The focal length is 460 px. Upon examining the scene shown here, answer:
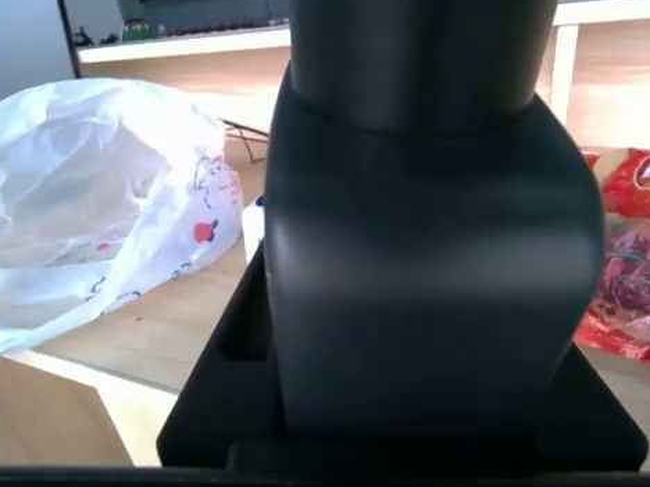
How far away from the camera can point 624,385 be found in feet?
0.784

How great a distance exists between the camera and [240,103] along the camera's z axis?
71.0 cm

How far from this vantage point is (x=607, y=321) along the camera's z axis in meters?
0.250

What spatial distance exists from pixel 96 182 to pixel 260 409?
572mm

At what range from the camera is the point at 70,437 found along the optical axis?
3.809ft

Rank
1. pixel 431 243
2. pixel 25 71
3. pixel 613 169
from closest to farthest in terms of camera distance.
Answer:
pixel 431 243 → pixel 613 169 → pixel 25 71

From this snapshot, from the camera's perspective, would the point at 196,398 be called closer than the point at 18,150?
Yes

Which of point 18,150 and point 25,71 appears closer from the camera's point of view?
point 18,150

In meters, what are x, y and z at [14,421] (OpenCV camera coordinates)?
(-0.699, 0.402, 1.044)

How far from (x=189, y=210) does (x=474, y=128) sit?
1.277ft

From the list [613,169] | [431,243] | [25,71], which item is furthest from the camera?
[25,71]

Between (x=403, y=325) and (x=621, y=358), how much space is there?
26.2 cm

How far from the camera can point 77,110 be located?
500mm

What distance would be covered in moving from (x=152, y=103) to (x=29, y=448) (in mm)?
977

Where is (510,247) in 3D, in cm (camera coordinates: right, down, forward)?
(2.1, 0.0, 4.9)

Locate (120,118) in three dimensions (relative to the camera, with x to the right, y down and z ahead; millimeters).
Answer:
(-233, -143, 524)

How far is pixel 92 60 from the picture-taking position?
0.713 meters

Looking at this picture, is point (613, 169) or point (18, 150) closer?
point (613, 169)

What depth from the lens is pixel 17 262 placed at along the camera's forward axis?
490 millimetres

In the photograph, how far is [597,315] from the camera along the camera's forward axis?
0.837 ft

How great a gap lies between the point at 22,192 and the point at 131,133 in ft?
0.429

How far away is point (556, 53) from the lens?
0.458m

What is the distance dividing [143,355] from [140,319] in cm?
5.0
